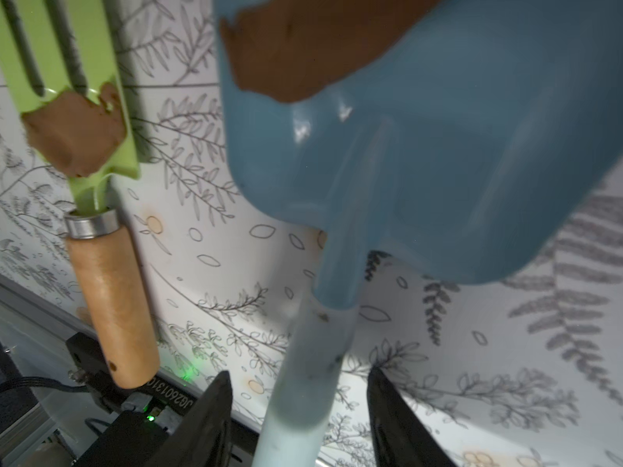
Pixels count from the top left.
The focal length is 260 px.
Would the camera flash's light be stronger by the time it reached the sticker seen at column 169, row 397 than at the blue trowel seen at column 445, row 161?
no

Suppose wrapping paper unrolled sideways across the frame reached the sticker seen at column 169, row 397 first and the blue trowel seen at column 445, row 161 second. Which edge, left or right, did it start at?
left

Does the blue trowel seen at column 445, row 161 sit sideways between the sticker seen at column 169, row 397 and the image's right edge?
yes

